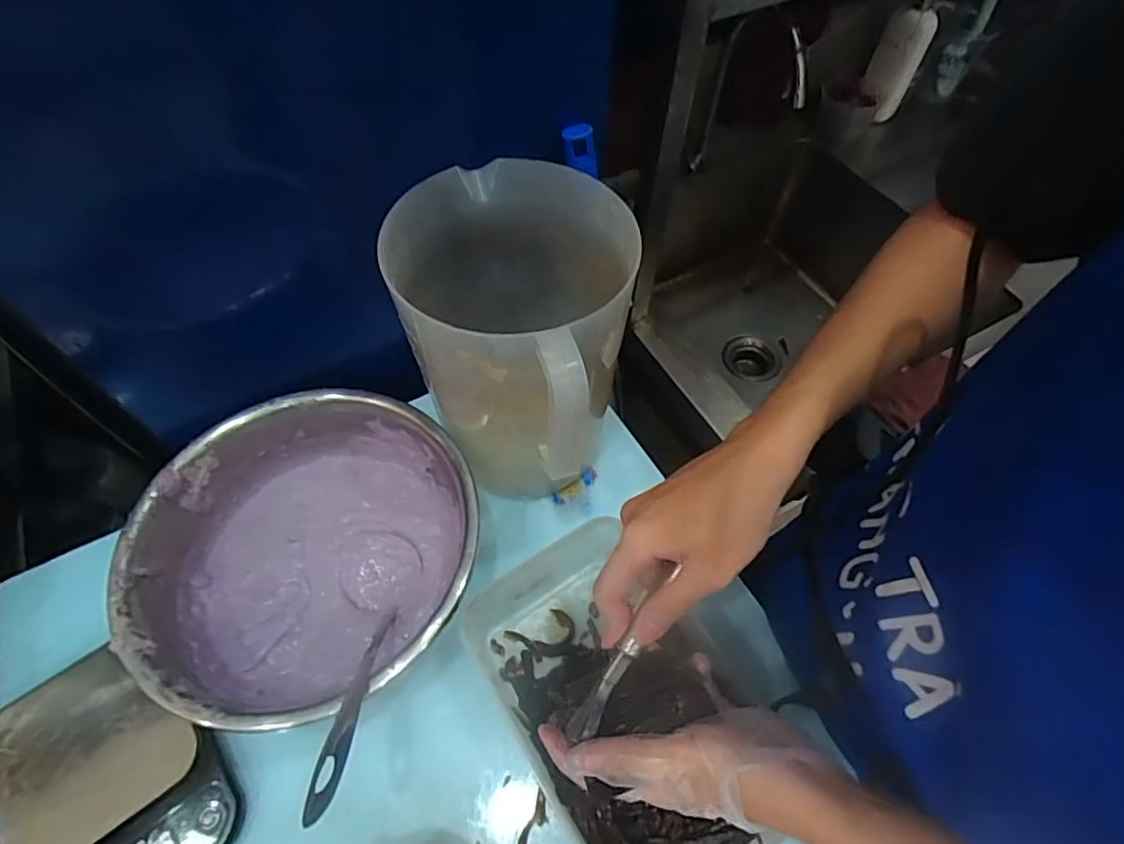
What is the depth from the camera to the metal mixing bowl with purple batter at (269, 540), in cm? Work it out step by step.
Edge pixels: (111, 559), (475, 559)
Physical size across the view ≈ 31.2 cm
Apparent size = 475 - 111 = 364 px
Focal length ≈ 570 px
Depth = focal length × physical size / apparent size = 570 × 31.2 / 364 = 48.9 cm
